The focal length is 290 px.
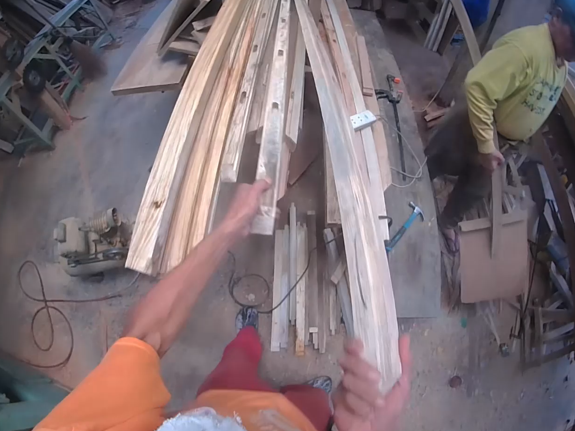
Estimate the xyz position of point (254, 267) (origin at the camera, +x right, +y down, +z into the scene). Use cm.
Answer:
(-18.0, 29.4, 158.6)

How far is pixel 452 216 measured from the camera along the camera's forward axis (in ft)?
5.07

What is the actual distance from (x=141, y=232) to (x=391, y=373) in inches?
23.52

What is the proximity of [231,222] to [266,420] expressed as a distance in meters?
0.31

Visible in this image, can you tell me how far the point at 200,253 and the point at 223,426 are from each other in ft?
0.93

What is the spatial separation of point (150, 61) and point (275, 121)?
1.10m

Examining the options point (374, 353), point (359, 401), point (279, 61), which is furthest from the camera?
point (279, 61)

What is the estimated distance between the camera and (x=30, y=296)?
146.4 centimetres

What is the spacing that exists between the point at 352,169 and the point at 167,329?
362 mm

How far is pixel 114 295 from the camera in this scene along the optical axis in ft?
4.94

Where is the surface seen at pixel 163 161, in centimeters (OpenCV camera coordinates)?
(-31.6, -13.8, 67.8)

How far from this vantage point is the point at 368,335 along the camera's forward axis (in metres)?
0.29

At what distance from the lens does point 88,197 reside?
1.69 m

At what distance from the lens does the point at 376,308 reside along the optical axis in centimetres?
30.3

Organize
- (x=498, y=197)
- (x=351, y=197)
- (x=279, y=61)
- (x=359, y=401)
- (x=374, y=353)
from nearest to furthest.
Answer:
(x=359, y=401) → (x=374, y=353) → (x=351, y=197) → (x=279, y=61) → (x=498, y=197)

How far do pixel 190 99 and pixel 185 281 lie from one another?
56.6cm

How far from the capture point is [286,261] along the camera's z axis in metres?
1.56

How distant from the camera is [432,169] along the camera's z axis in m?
1.47

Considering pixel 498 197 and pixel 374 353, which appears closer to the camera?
pixel 374 353

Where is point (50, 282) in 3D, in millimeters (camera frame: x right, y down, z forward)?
(-1686, 495, 1502)

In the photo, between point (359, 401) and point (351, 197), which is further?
point (351, 197)

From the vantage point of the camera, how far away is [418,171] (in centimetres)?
135.8

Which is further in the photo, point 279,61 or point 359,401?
point 279,61
